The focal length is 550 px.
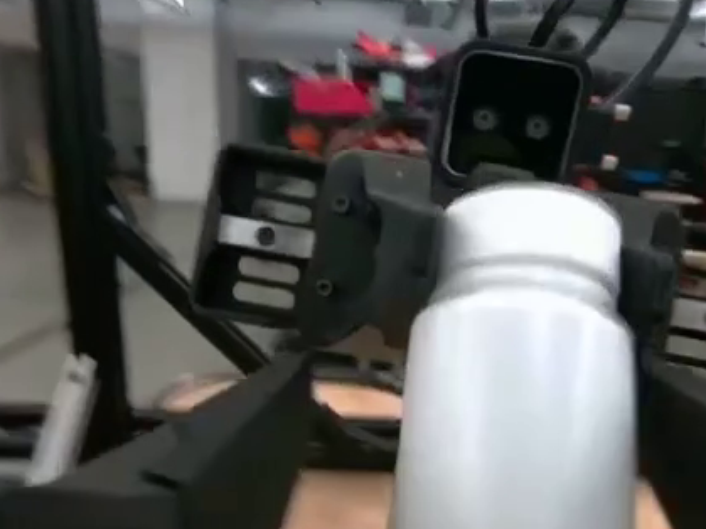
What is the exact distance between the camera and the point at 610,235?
0.098 m

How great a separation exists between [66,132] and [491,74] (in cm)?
37.5

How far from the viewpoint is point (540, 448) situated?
0.076 meters

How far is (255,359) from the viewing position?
48.3 centimetres

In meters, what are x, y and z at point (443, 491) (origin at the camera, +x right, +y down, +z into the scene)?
(0.014, 0.034, 0.079)

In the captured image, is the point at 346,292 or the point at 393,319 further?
the point at 346,292

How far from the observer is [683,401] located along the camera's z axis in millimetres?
79

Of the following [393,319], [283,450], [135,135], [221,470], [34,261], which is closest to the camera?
[221,470]

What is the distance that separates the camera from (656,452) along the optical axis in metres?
0.087

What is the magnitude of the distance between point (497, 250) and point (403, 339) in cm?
3.6

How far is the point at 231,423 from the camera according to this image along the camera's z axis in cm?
7.5

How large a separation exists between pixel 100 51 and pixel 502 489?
483 mm

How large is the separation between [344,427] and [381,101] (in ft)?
6.545

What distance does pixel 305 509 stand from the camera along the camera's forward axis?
1.479ft

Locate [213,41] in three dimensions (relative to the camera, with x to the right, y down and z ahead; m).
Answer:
(-1.172, -1.898, 4.825)

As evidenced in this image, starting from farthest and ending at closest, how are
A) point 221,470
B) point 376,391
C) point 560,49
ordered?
point 376,391
point 560,49
point 221,470

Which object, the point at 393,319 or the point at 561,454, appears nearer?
the point at 561,454

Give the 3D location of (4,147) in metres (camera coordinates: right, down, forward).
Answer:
(-3.049, -1.026, 5.146)

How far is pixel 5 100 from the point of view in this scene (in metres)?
5.076

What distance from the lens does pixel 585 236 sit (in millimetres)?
93

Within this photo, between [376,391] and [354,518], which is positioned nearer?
[354,518]

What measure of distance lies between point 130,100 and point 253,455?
5.458 m

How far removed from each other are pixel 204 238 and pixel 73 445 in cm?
37.4
